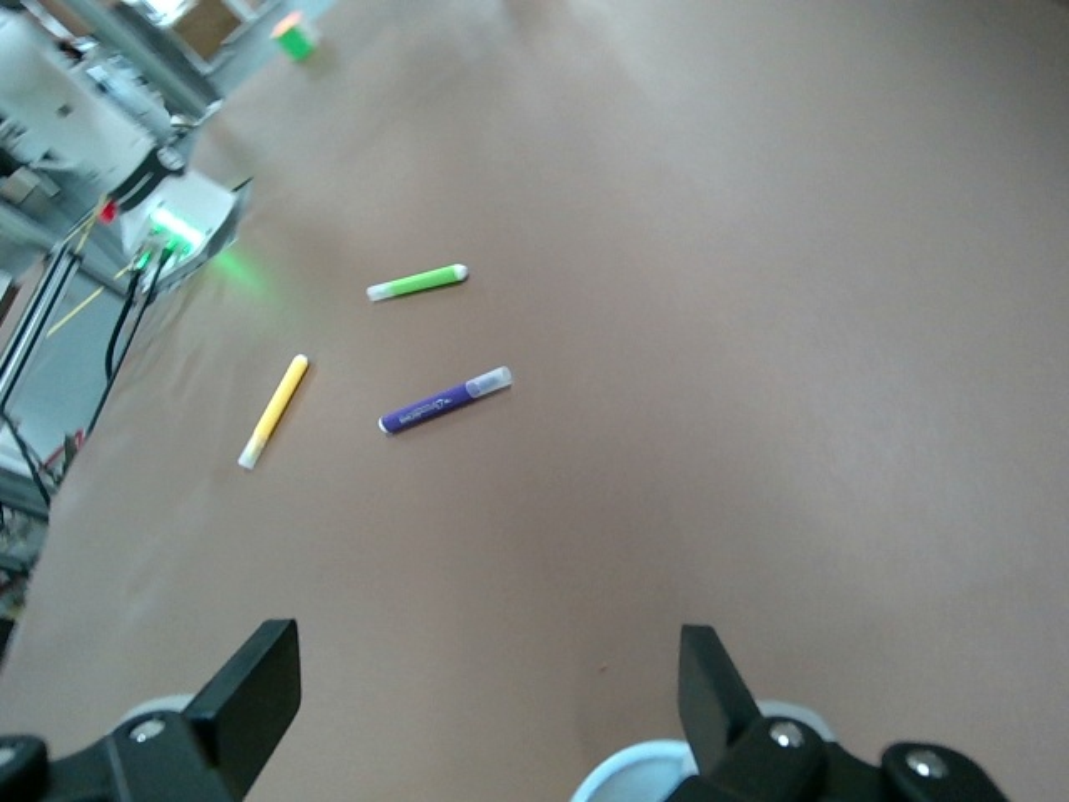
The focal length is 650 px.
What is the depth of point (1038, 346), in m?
0.321
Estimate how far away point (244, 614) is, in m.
0.553
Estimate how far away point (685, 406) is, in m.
0.417
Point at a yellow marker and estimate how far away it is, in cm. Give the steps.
Pixel: (298, 366)
Opposite edges: (244, 466), (304, 356)
Apparent size = sqrt((304 - 244)^2 + (466 - 356)^2) = 125 px
Physical size: about 13.2 cm
Distance = focal length * physical size / apparent size = 650 * 13.2 / 125 = 68.6 cm
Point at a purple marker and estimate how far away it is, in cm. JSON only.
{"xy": [458, 396], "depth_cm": 53.0}
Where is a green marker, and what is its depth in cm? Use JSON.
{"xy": [451, 274], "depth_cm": 62.8}
